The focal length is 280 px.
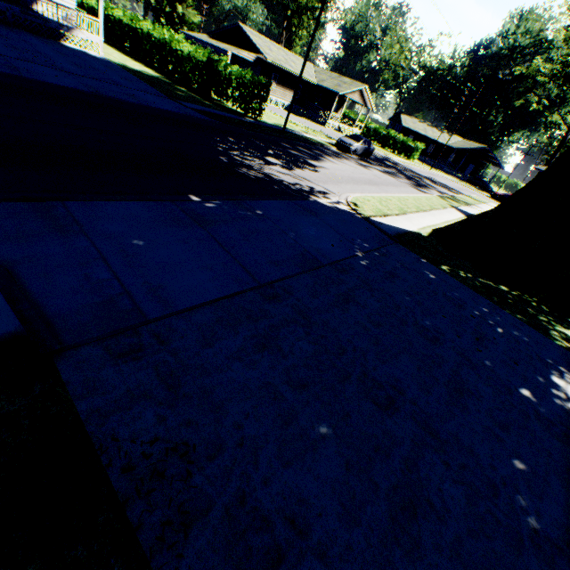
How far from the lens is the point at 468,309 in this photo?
7781mm

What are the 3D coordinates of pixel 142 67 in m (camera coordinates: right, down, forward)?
(-12.03, -18.44, 24.14)

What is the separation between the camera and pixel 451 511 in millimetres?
3191

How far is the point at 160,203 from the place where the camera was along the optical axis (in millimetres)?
6391

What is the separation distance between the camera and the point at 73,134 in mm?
7766

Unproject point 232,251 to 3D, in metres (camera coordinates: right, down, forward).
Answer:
(-1.08, -0.68, 5.81)

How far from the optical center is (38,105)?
8586mm

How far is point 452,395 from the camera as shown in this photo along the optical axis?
4.74 m

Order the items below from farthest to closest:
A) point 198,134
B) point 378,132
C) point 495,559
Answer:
point 378,132 > point 198,134 > point 495,559

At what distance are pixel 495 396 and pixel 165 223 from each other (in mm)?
7019

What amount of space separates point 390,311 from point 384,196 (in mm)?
11356

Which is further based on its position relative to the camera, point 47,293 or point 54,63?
point 54,63

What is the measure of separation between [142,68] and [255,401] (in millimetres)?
30090

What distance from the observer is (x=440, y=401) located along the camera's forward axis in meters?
4.54

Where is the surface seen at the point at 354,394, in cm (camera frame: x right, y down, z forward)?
(99, 155, 403)

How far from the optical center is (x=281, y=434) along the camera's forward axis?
3215 mm

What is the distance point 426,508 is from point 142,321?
401 cm

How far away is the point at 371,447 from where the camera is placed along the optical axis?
3.47m

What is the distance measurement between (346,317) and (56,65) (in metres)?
18.3

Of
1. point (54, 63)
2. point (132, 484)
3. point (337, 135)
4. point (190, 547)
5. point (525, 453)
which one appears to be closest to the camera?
point (190, 547)

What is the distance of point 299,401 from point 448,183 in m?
45.5

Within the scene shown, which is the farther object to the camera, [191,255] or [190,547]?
[191,255]

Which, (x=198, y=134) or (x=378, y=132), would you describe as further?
(x=378, y=132)
